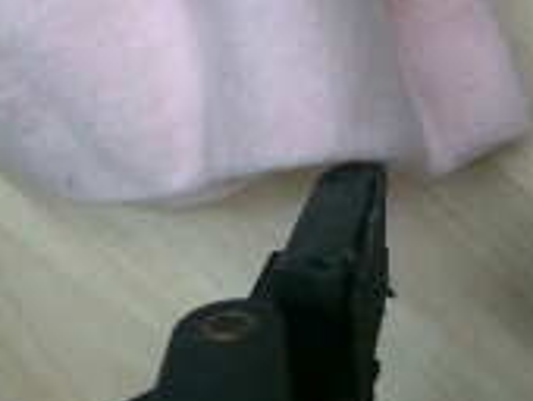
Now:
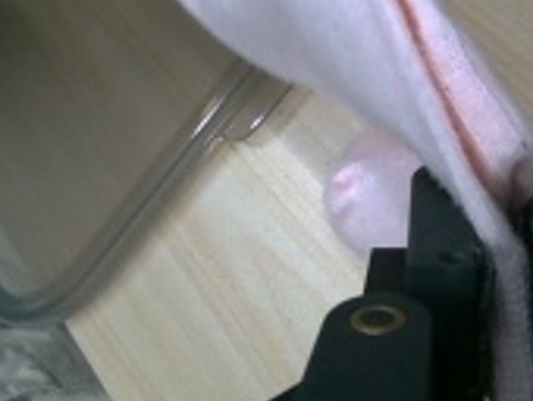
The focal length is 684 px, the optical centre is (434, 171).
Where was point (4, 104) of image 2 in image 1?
out of view
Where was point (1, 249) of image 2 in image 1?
out of view
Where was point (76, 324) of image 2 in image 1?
out of view
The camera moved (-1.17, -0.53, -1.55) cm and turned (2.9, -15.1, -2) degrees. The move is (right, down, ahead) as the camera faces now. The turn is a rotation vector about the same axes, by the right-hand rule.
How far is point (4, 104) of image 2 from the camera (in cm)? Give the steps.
In image 1: out of view, so can't triangulate
Depth by eye ≈ 23.1 cm
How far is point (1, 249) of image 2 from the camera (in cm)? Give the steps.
In image 1: out of view, so can't triangulate
Depth by eye ≈ 22.0 cm
